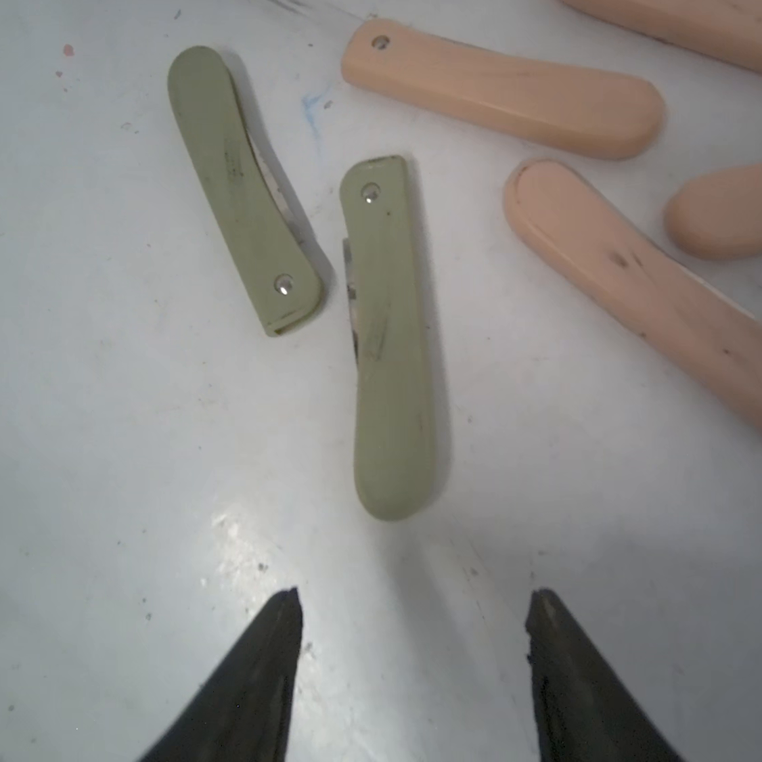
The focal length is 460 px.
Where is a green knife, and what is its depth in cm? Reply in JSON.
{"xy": [251, 210], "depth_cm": 14.1}
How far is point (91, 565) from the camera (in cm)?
13.7
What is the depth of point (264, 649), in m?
0.075
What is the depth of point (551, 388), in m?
0.129
